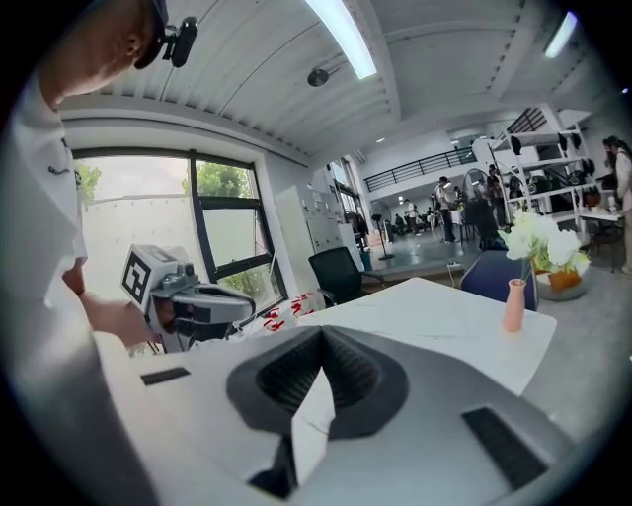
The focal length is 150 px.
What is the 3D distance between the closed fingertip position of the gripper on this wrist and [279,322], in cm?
133.5

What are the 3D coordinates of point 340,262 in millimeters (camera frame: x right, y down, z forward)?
(199, 120, 1612)

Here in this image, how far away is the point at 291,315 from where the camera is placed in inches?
53.06

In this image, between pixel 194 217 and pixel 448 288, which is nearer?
pixel 448 288

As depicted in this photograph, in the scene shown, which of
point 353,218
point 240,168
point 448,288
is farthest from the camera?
point 353,218

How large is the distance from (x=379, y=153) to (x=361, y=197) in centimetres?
209.9

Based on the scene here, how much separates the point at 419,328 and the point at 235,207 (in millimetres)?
2176

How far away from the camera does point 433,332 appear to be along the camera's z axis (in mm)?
353

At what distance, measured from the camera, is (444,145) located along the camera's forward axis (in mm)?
4293

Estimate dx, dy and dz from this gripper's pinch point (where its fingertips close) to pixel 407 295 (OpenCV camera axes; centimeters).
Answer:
(41.0, 15.3, 52.7)

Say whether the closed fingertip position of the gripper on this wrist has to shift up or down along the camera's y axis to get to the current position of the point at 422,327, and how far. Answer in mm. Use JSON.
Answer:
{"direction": "down", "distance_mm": 192}

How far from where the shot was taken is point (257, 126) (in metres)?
1.64

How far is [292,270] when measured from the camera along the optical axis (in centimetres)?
201.6

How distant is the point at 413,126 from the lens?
6.145 ft

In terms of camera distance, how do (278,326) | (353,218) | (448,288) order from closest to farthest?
(448,288), (278,326), (353,218)

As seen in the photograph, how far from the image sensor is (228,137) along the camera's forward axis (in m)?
1.42

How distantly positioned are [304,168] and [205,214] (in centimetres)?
210.0

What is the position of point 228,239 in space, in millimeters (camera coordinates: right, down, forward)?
(-1199, -151, 1724)

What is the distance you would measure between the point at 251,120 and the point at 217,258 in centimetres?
184.7

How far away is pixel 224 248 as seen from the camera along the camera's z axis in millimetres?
1663

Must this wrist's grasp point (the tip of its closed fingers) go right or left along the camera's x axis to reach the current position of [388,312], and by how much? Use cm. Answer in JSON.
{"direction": "right", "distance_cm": 27.6}

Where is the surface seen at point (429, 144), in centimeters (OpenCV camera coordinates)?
(445.9, -444.8, 460.0)

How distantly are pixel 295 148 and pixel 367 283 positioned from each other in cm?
282.0

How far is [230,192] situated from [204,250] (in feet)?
2.97

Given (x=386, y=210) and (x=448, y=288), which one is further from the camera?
(x=386, y=210)

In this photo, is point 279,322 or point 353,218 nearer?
point 279,322

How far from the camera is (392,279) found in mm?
2421
